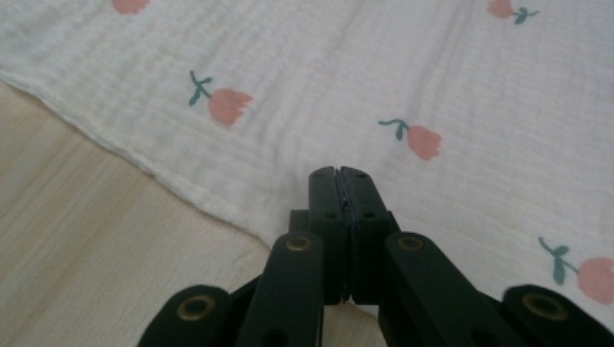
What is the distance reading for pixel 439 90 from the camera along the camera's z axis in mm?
145

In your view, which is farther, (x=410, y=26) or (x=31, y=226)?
(x=410, y=26)

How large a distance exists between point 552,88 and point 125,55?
19.9cm

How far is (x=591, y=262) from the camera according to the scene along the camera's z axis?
122 mm

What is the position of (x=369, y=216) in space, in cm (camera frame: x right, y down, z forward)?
(1.6, 1.1, 7.8)

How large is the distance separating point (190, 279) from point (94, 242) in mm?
34

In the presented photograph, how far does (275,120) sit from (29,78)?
9.8 centimetres

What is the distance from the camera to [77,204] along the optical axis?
0.107 meters

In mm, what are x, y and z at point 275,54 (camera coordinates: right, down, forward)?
(-14, -54, 142)

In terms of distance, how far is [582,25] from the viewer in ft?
0.572

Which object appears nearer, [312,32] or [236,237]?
[236,237]

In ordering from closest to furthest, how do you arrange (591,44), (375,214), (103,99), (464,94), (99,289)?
(375,214) → (99,289) → (103,99) → (464,94) → (591,44)

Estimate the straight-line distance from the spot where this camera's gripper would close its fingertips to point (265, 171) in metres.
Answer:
0.027

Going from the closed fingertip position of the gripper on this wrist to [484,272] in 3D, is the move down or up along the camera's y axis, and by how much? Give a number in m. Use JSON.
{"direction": "down", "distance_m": 0.029}

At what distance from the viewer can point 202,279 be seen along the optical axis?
0.103 m

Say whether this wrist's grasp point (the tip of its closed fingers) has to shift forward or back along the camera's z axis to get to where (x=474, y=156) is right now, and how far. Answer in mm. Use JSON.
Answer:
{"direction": "forward", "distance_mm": 20}

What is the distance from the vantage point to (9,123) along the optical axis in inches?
4.52

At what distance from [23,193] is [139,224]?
0.041 m

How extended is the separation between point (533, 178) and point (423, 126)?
51 mm

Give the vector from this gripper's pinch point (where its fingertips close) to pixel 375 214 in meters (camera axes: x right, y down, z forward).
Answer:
(0.007, 0.003, -0.036)

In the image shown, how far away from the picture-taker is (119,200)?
4.29 inches

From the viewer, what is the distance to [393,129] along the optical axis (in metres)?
0.134

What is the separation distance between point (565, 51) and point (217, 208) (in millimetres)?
193

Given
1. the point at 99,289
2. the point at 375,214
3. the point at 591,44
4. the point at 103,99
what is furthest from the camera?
the point at 591,44

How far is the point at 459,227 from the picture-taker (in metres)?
0.121

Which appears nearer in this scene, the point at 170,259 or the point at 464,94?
the point at 170,259

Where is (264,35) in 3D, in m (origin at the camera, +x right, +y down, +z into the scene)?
(-0.020, -0.064, 0.145)
